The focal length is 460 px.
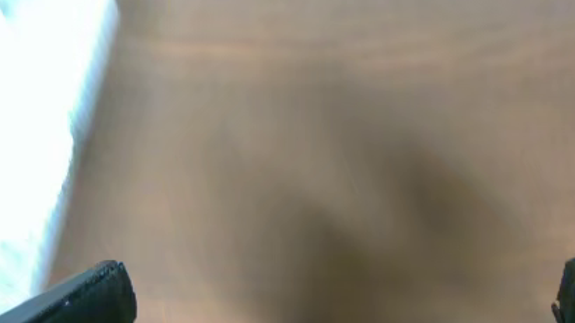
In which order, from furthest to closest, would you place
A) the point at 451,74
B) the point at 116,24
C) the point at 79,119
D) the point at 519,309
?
the point at 116,24, the point at 451,74, the point at 79,119, the point at 519,309

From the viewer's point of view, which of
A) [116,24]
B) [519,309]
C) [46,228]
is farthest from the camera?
[116,24]

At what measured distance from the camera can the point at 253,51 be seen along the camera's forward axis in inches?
14.69

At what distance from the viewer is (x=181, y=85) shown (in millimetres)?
352

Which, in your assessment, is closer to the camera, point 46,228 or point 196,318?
point 196,318

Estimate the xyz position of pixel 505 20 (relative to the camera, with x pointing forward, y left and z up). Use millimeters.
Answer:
(395, -203, 131)

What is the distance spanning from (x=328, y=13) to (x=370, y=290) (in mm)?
247

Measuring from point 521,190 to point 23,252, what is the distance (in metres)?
0.310

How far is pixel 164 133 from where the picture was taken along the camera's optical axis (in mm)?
329

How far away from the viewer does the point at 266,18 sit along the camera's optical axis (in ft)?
1.291

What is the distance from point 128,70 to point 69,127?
7.4cm

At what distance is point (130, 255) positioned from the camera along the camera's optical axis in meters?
0.282

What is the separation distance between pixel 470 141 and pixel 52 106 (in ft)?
0.918

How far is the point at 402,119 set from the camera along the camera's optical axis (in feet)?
1.092

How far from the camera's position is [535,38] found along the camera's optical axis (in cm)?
38.2

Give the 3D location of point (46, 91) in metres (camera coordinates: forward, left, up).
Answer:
(0.282, 0.141, 0.042)

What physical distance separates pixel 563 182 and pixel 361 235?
0.152 m

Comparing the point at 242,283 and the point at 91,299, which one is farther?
the point at 242,283

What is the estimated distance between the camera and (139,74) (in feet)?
1.177

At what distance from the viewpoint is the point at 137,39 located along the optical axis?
1.246 feet

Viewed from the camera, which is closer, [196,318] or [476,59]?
[196,318]

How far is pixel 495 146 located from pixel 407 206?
0.088 metres

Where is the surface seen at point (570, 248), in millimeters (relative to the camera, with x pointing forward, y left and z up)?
(276, -181, -56)
